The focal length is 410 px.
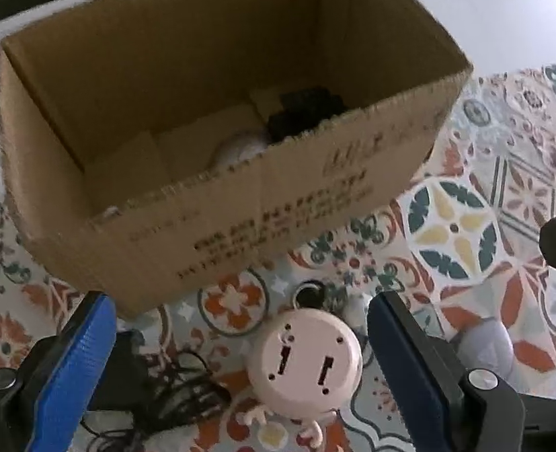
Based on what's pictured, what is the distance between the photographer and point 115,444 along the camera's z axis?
0.228m

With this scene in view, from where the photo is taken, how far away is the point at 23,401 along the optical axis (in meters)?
0.067

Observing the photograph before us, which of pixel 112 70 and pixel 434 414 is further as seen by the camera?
pixel 112 70

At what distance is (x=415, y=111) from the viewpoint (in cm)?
19.2

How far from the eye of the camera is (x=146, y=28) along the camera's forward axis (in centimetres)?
23.9

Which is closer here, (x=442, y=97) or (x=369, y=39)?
(x=442, y=97)

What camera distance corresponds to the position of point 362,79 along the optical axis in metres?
0.294

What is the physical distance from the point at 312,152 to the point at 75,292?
216 mm

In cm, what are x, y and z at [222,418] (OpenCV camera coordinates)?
(-3.5, 13.1, 25.8)

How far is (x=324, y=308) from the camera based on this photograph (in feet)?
0.951

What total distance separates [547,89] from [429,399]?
0.470 metres

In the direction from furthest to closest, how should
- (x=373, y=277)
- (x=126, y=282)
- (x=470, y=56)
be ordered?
(x=470, y=56), (x=373, y=277), (x=126, y=282)

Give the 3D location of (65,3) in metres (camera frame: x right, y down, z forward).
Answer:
(-0.276, -0.289, 0.432)

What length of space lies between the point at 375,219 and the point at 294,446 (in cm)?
18.0

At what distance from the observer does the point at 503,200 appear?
1.087 ft

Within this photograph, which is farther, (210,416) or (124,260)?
(210,416)

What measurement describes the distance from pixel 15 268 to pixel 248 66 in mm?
257

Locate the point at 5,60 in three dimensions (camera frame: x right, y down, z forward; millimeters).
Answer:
(-159, -95, 190)

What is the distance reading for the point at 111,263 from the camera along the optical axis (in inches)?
7.22

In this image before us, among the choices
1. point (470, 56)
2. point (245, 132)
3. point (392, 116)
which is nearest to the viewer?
point (392, 116)

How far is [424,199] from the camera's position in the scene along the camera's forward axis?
1.080 feet

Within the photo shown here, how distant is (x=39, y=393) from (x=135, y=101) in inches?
10.39

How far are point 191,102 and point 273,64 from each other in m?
0.077
